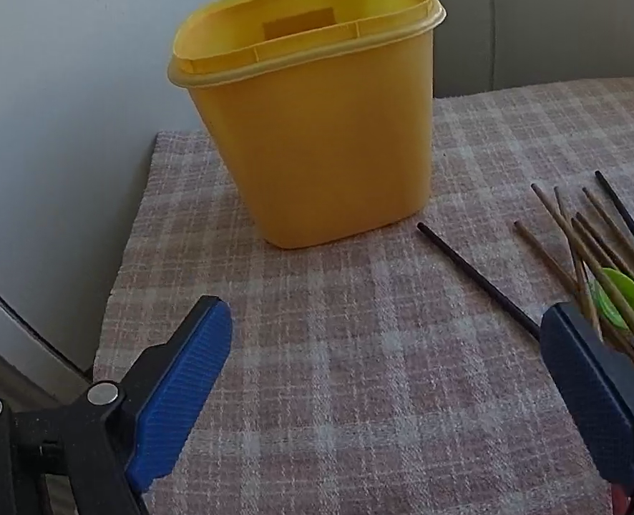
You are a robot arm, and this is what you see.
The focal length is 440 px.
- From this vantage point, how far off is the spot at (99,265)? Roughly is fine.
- Depth: 41 cm.
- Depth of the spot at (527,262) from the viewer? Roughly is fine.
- That's 23 cm.
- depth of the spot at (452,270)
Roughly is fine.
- About 24 cm from the camera.
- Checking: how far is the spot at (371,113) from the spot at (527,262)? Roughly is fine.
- Close to 12 cm.
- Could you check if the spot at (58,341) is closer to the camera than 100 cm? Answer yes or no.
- Yes
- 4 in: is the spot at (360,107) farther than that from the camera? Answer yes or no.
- Yes
